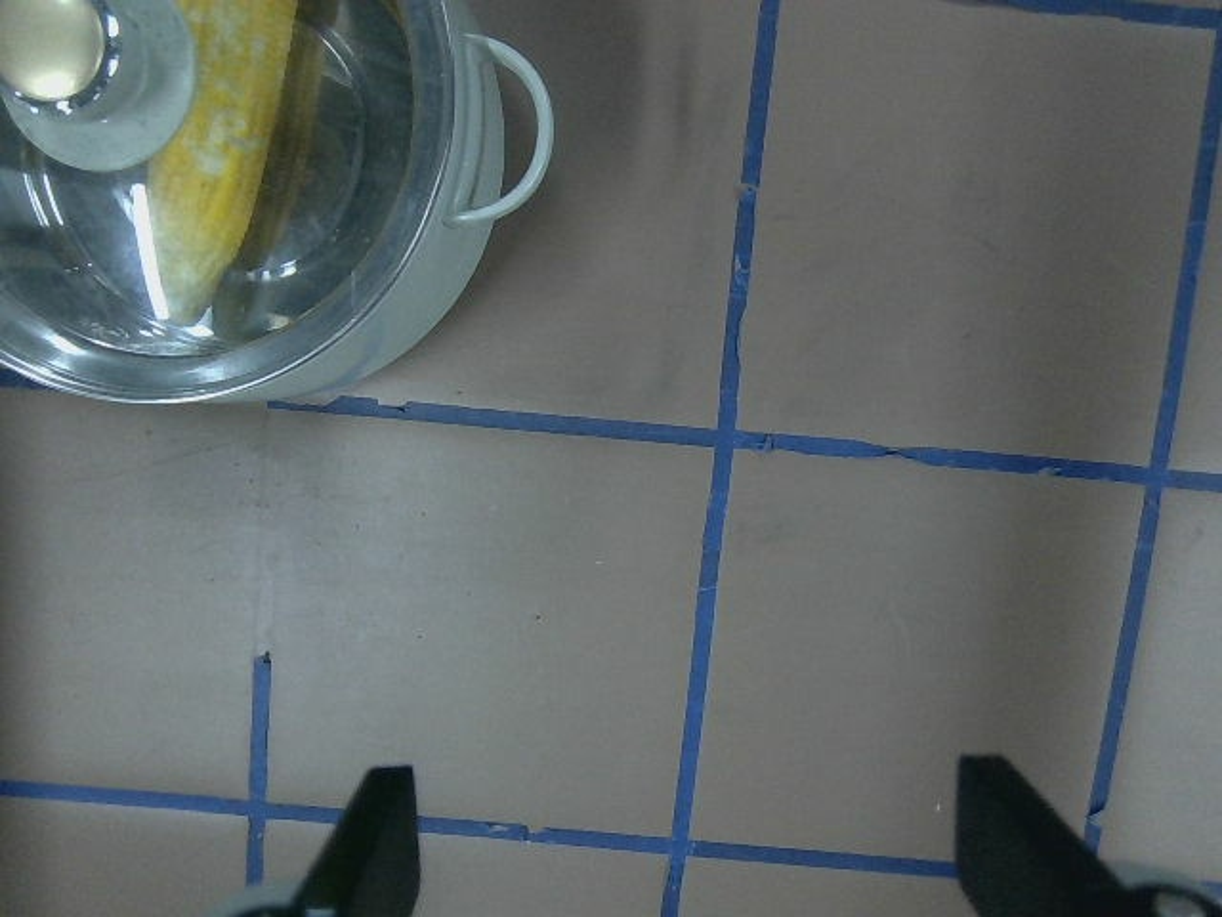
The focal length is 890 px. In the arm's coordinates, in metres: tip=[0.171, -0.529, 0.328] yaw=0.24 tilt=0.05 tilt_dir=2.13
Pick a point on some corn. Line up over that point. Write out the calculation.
Corn: at (205, 176)
Spot straight below the gripper: (649, 527)
Offset right in the picture ≈ -0.187 m
Offset up in the picture ≈ 0.168 m
Picture right, in the arm's axes = (cos(yaw), sin(yaw)) = (cos(0.24), sin(0.24)) = (0.971, 0.238)
Picture up, in the arm's axes = (-sin(yaw), cos(yaw)) = (-0.238, 0.971)
Move = offset right * picture right + offset up * picture up = -0.187 * (0.971, 0.238) + 0.168 * (-0.238, 0.971) = (-0.222, 0.119) m
Goal = tip + move = (0.171, -0.529) + (-0.222, 0.119) = (-0.051, -0.410) m
Distance to move = sqrt((-0.222)^2 + 0.119^2) = 0.252 m
Lined up before the move (within 0.02 m)? 0.252 >= 0.02, so no
